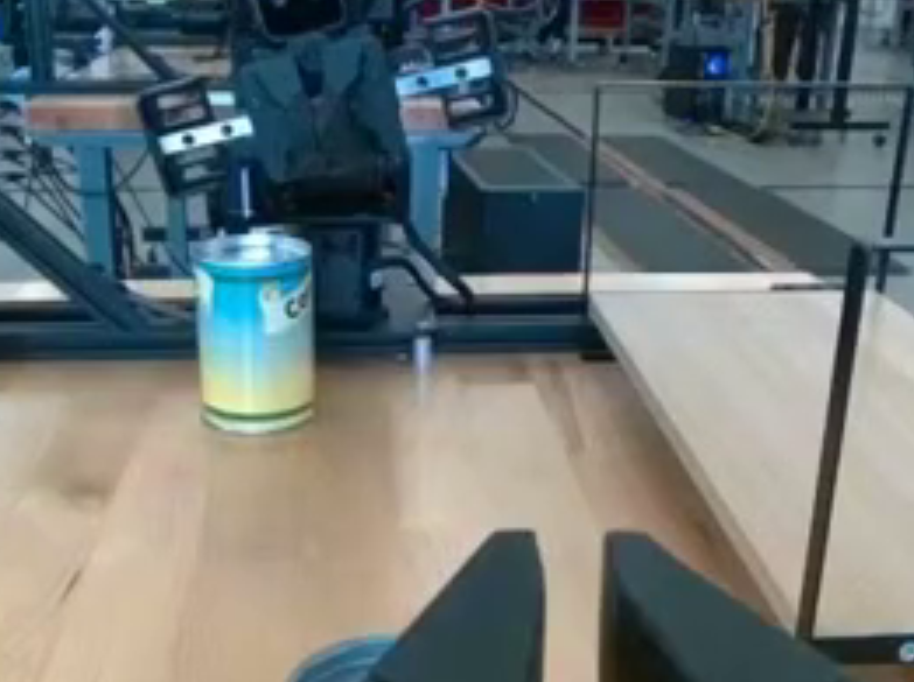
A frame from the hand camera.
how long is the blue-labelled can at (253, 264)
Use m. No need to be exact. Tell me briefly.
Answer: Somewhere around 0.11 m.
Would a 0.037 m slot accommodate the blue-labelled can at (253, 264) widthwise?
Answer: No.
Guess how far the blue-labelled can at (253, 264) is from the lens. Use m. No need to be exact. Tell me briefly.
Answer: Maybe 0.62 m.
